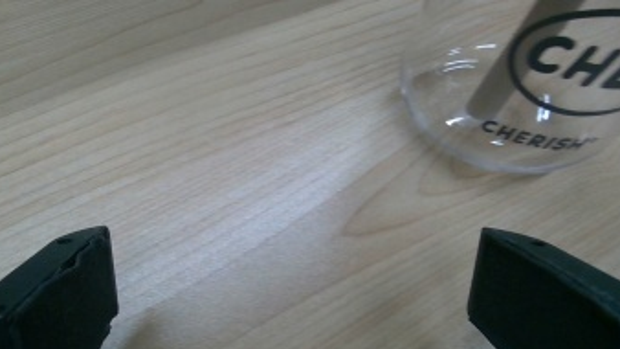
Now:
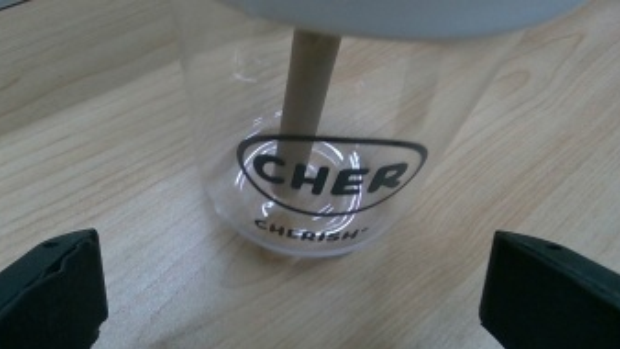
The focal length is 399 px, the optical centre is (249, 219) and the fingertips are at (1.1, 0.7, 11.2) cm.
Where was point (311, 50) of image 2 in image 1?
out of view
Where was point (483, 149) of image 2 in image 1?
out of view
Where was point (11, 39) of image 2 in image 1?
out of view
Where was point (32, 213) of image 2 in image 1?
[232, 114]
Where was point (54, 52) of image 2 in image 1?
out of view
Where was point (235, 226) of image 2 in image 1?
[433, 139]
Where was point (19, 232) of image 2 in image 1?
[218, 129]
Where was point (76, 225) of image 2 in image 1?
[274, 128]
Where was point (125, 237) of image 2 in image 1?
[322, 142]
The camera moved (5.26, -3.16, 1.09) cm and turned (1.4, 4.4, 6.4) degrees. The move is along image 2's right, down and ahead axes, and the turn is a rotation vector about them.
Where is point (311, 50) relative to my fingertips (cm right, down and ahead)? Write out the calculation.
Same point in image 1: out of view, so can't triangulate
Depth by eye ≈ 7.3 cm
Right of the camera = (x - centre x) · depth / focal length = (311 - 249) · 7.3 / 399 = 1.1 cm
Down from the camera = (y - centre y) · depth / focal length = (50 - 219) · 7.3 / 399 = -3.1 cm
From the fingertips = (right, down, depth) - fingertips = (1.1, -3.1, 7.3) - (1.1, 0.7, 11.2) = (0.0, -3.8, -3.9) cm
Between the fingers? no
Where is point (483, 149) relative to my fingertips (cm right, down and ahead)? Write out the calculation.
Same point in image 1: out of view, so can't triangulate
Depth by eye ≈ 15.7 cm
Right of the camera = (x - centre x) · depth / focal length = (483 - 249) · 15.7 / 399 = 9.2 cm
Down from the camera = (y - centre y) · depth / focal length = (149 - 219) · 15.7 / 399 = -2.8 cm
From the fingertips = (right, down, depth) - fingertips = (9.2, -2.8, 15.7) - (1.1, 0.7, 11.2) = (8.1, -3.5, 4.5) cm
Between the fingers? no
